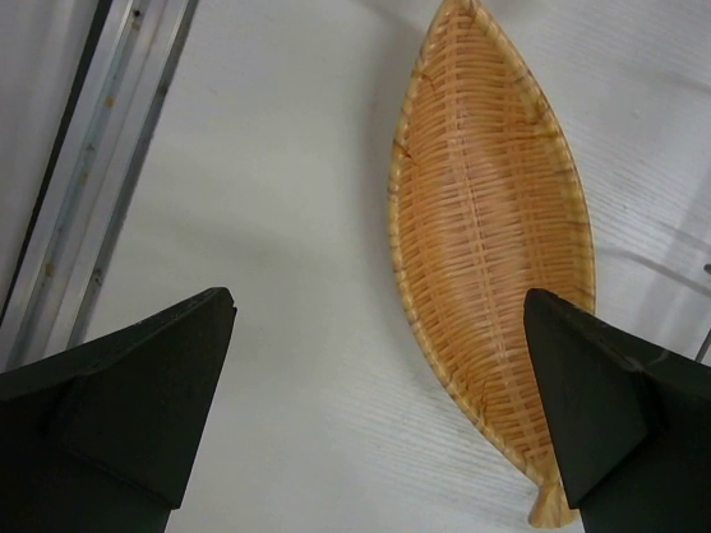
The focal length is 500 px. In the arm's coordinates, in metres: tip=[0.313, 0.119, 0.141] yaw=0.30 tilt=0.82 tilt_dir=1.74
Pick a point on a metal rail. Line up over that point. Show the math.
Metal rail: pixel (89, 161)
Going straight down, the gripper lands at: (362, 255)
Gap right in the image ≈ -0.157 m
Gap up in the image ≈ 0.056 m
Image right, in the arm's axes = (cos(yaw), sin(yaw)) = (cos(0.30), sin(0.30)) = (0.955, 0.296)
Image up, in the arm's axes = (-sin(yaw), cos(yaw)) = (-0.296, 0.955)
Move = gap right × image right + gap up × image up = -0.157 × (0.955, 0.296) + 0.056 × (-0.296, 0.955) = (-0.167, 0.007) m
Target = tip + move = (0.313, 0.119) + (-0.167, 0.007) = (0.146, 0.126) m
Length of the move = √((-0.167)² + 0.007²) = 0.167 m
Lined up before moving (within 0.02 m)? 0.167 ≥ 0.02, so no
